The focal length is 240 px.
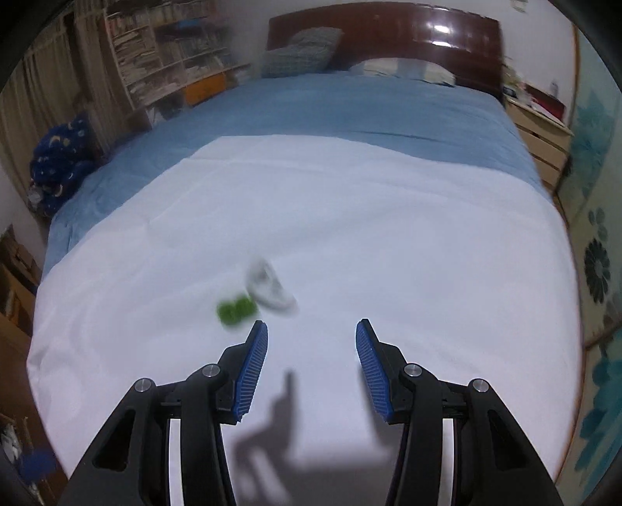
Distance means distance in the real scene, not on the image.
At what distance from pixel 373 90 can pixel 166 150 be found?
840 mm

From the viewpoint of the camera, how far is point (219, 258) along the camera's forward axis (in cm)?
26.4

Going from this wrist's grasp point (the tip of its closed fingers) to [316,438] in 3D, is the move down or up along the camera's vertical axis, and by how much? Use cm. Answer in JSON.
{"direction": "down", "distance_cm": 7.7}

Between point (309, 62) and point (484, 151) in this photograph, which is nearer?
point (484, 151)

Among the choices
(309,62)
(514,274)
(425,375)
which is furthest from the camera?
(309,62)

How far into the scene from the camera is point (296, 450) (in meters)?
0.124

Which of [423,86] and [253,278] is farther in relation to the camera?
[423,86]

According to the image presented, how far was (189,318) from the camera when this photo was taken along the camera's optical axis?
211 millimetres

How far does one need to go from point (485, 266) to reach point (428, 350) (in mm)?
118

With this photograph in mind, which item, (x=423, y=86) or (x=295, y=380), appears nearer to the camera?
(x=295, y=380)

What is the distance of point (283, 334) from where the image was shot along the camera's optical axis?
18.5cm

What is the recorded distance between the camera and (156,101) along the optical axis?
56.50 inches

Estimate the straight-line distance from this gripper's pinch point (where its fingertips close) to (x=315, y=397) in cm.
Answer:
5.8

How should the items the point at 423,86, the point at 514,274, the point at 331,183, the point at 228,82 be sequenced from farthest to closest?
the point at 228,82
the point at 423,86
the point at 331,183
the point at 514,274

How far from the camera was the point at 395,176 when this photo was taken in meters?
0.331

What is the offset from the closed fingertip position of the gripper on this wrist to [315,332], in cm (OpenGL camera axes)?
(0.1, -1.6, -5.4)

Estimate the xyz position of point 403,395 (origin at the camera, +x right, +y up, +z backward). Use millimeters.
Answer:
(30, -43, -67)

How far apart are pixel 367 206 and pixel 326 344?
18.5 cm

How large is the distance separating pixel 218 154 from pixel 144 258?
1.058 feet

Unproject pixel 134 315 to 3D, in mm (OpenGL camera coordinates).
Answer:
(-209, -59, -220)

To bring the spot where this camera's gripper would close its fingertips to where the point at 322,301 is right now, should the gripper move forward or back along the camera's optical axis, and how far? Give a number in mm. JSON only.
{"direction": "forward", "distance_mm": 74}

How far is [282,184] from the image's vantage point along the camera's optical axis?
1.149ft

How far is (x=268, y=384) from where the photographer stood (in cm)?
15.8

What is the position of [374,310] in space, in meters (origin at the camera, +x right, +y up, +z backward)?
(0.050, -0.037, -0.190)

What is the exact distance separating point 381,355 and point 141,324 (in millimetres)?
251

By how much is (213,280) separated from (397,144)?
415 millimetres

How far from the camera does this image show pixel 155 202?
1.326 ft
